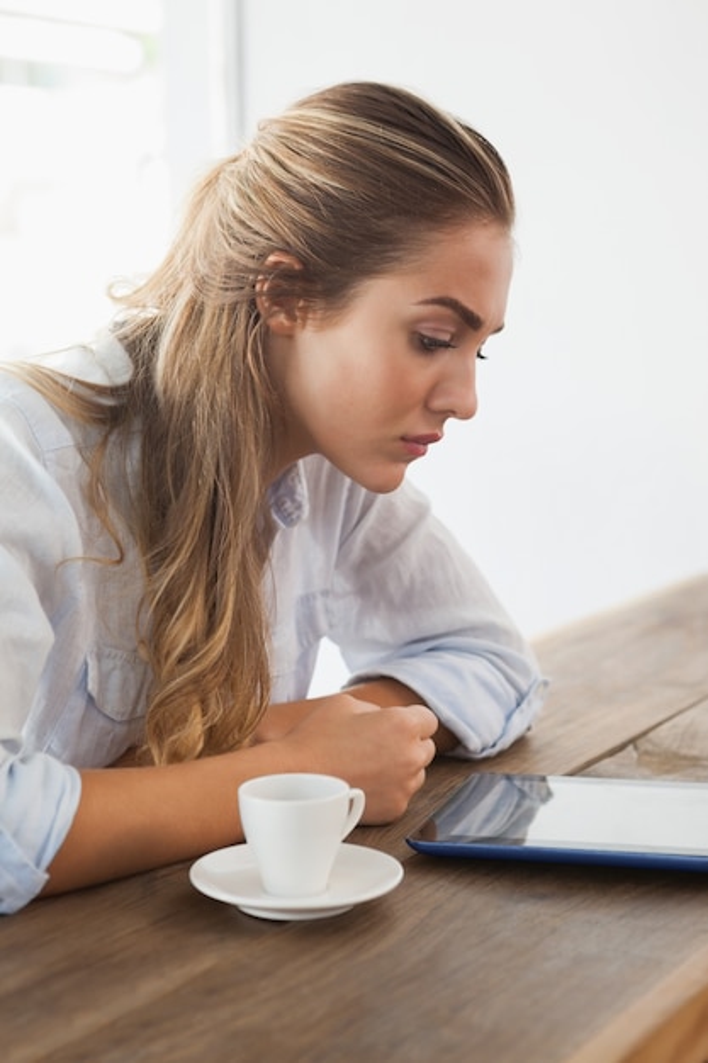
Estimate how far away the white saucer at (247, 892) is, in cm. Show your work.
Edge pixels: (189, 880), (403, 877)
Physical size ≈ 12.3 cm
Size in the image = √((403 - 189)² + (880 - 877)²) = 214 px
Focal length ≈ 2490 px
Depth = focal length × physical size / size in the image = 2490 × 12.3 / 214 = 143.1 cm
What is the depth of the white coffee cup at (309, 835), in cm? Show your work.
Edge pixels: (239, 810), (364, 810)
Physical size ≈ 7.0 cm
Size in the image = 364 - 239 = 125 px
Depth = focal length × physical size / size in the image = 2490 × 7.0 / 125 = 139.4 cm
